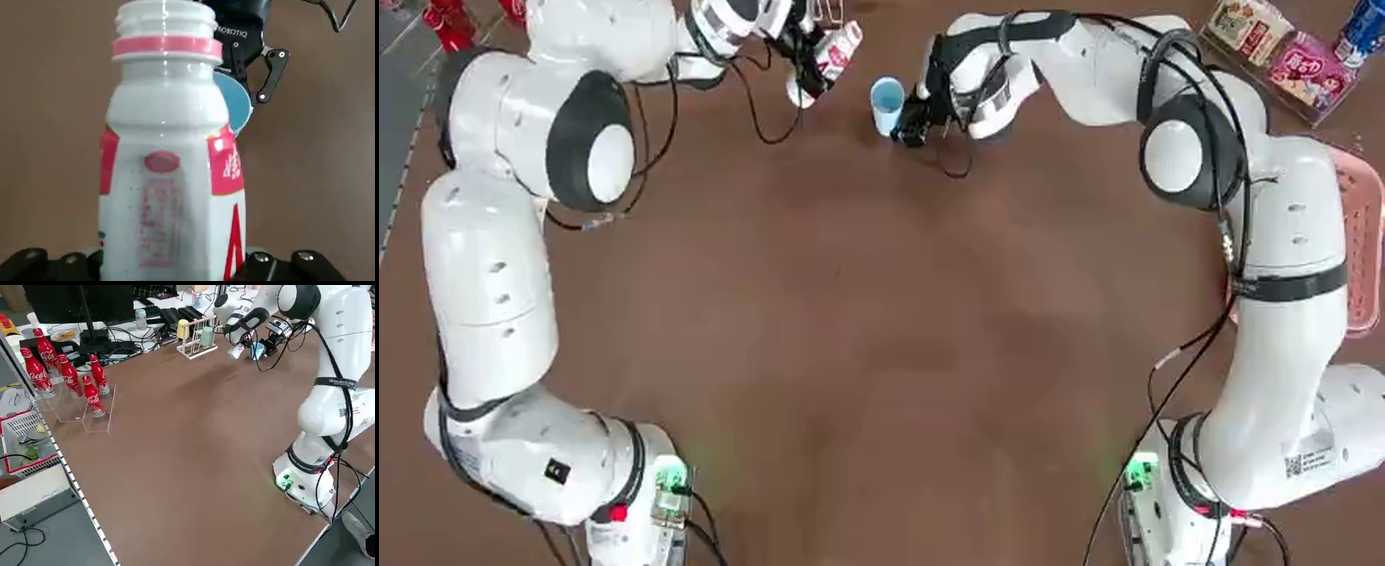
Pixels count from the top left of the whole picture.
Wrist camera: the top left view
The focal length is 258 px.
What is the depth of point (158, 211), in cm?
8.5
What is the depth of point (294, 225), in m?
0.269
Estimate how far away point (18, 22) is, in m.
0.383
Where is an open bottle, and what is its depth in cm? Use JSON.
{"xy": [162, 149], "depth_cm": 8.3}
